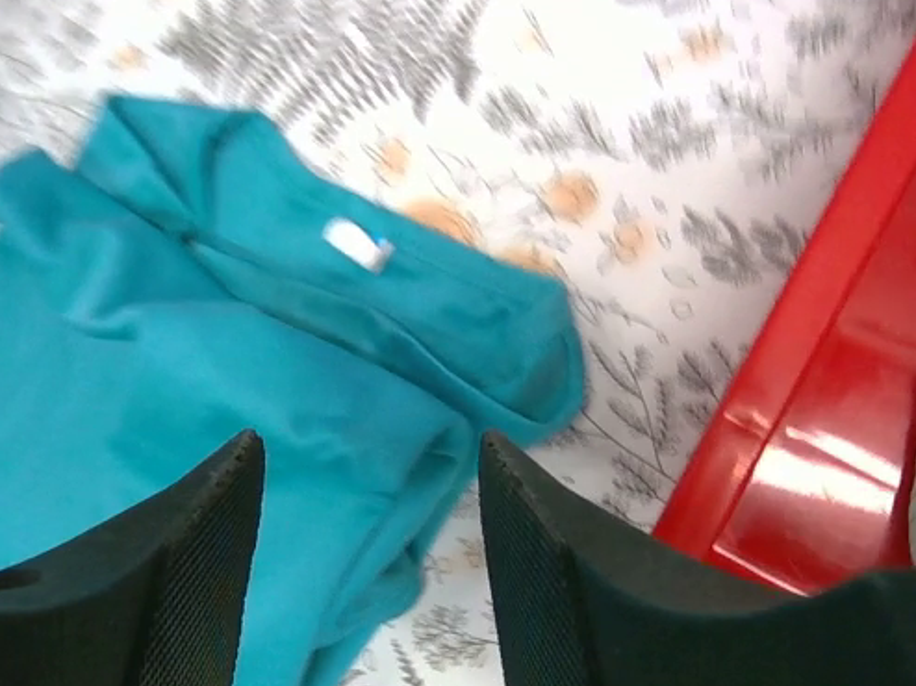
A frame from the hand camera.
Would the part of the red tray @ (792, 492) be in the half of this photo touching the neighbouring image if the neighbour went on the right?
yes

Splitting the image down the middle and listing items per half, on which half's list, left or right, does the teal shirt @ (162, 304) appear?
left

